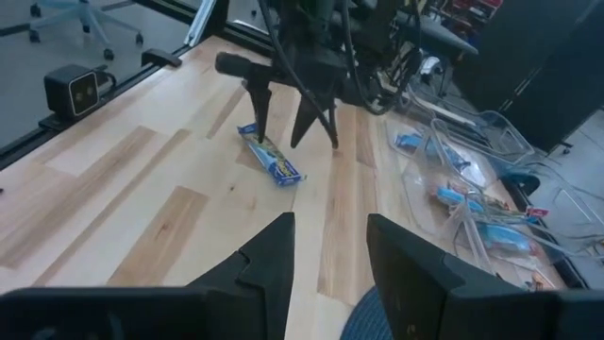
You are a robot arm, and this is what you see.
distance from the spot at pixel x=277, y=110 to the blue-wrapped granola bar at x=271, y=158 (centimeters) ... 17
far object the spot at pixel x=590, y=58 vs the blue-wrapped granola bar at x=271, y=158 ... spot at pixel x=590, y=58
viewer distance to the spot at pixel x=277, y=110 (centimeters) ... 56
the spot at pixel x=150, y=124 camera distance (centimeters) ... 41
